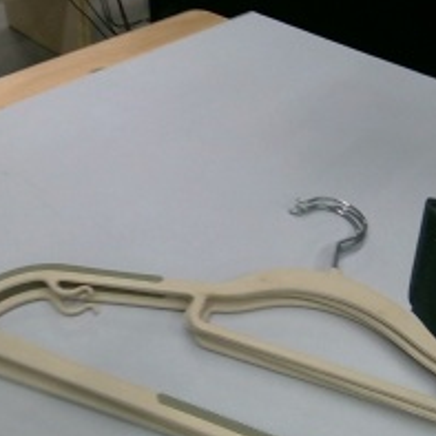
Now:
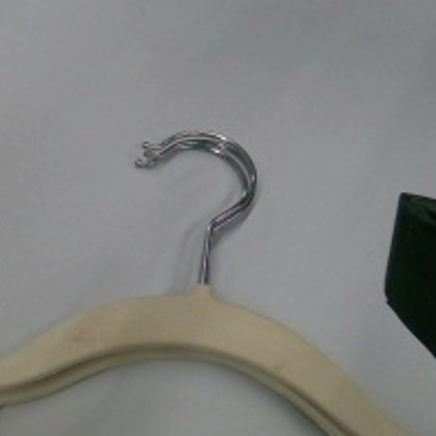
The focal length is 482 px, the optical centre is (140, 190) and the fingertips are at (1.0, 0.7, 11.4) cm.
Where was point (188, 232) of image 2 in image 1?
[323, 249]
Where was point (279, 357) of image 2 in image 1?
[381, 308]
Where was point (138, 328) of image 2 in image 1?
[298, 281]
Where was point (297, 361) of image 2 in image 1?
[391, 312]
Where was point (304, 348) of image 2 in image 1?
[395, 306]
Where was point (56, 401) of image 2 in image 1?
[248, 312]
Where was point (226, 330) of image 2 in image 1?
[350, 291]
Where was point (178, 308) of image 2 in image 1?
[321, 276]
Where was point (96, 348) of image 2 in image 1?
[273, 287]
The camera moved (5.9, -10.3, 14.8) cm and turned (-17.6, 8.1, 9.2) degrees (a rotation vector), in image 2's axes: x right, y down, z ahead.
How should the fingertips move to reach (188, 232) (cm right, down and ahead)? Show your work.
Same point in image 1: (323, 249)
Lens distortion: small
Without the rotation = (323, 249) rotated by (17.6, -8.1, -9.2) degrees = (246, 76)
Disparity in y = 76 - 232 = -156 px
Pixels from centre = 76 - 190 = -114 px
Depth = (focal length × move down - pixels from centre × move ahead) / disparity = (482 × (-10.3) - (-114) × 14.8) / (-156) = (-4964.6 - (-1687.2)) / (-156) = -3277.4 / (-156) = 21.0 cm
Right of the camera = (x - centre x) × depth / focal length = (188 - 140) × 21.0 / 482 = 2.1 cm
Down from the camera = (y - centre y) × depth / focal length = (232 - 190) × 21.0 / 482 = 1.8 cm
Offset = (right, down, depth) - fingertips = (2.1, 1.8, 21.0) - (1.0, 0.7, 11.4) = (1.1, 1.1, 9.6) cm
Is that point where the fingertips would close? no
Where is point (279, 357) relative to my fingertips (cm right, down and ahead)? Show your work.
Same point in image 1: (381, 308)
Lens distortion: small
Without the rotation = (381, 308) rotated by (17.6, -8.1, -9.2) degrees = (301, 124)
Disparity in y = 124 - 357 = -233 px
Pixels from centre = 124 - 190 = -66 px
Depth = (focal length × move down - pixels from centre × move ahead) / disparity = (482 × (-10.3) - (-66) × 14.8) / (-233) = (-4964.6 - (-976.8)) / (-233) = -3987.8 / (-233) = 17.1 cm
Right of the camera = (x - centre x) × depth / focal length = (279 - 140) × 17.1 / 482 = 4.9 cm
Down from the camera = (y - centre y) × depth / focal length = (357 - 190) × 17.1 / 482 = 5.9 cm
Offset = (right, down, depth) - fingertips = (4.9, 5.9, 17.1) - (1.0, 0.7, 11.4) = (3.9, 5.2, 5.7) cm
Is that point where the fingertips would close? no
